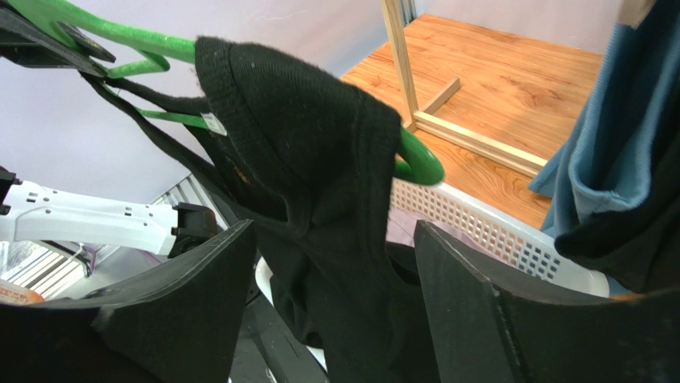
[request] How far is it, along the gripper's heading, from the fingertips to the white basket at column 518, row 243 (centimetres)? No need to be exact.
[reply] Close to 13 cm.
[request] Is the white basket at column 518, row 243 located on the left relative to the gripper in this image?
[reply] nope
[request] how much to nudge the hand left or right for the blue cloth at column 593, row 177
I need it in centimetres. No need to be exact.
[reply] Maybe 17 cm to the right.
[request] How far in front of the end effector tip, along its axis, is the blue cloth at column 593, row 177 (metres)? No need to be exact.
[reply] I'd say 0.07 m.
